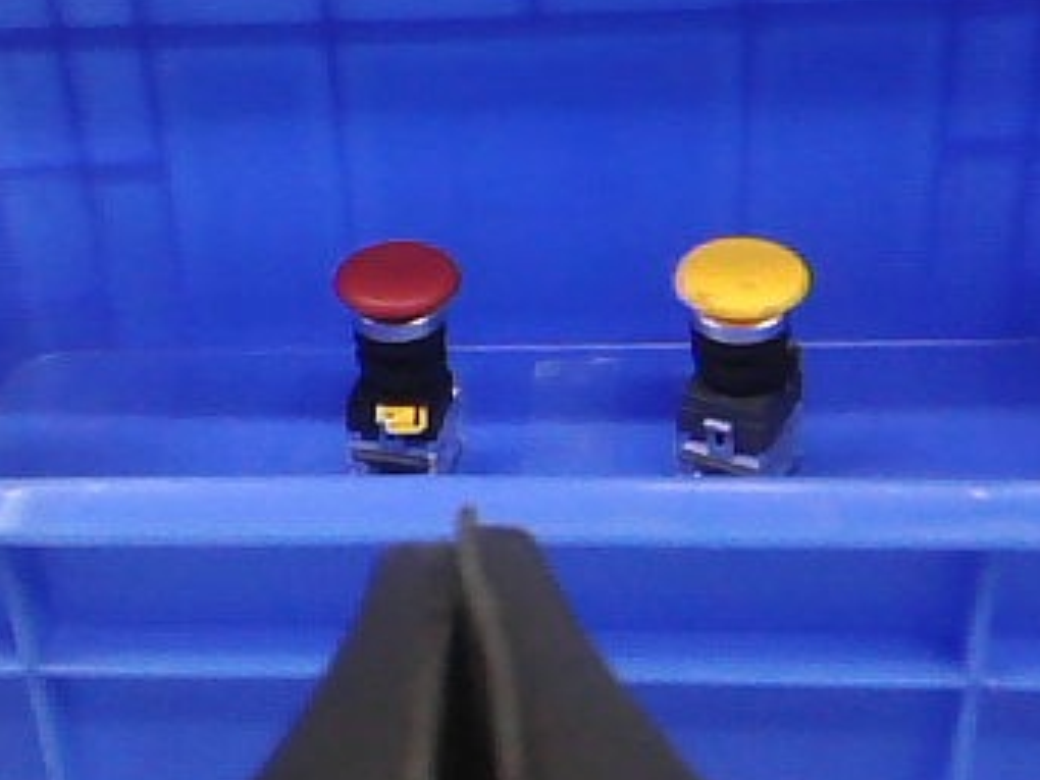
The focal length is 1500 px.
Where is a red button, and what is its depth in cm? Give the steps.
Position in the image: (396, 282)
Edges: (334, 282), (460, 282)
Span in the image = 460 - 334 = 126 px
Physical span ~ 3.8 cm
Distance from the camera = focal length * physical span / span in the image = 1500 * 3.8 / 126 = 45.2 cm
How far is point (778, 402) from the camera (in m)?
0.454
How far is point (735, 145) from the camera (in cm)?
51.1
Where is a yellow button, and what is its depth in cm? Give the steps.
Position in the image: (741, 282)
Edges: (674, 282), (812, 282)
Span in the image = 812 - 674 = 138 px
Physical span ~ 3.9 cm
Distance from the camera = focal length * physical span / span in the image = 1500 * 3.9 / 138 = 42.4 cm
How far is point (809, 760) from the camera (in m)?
0.219
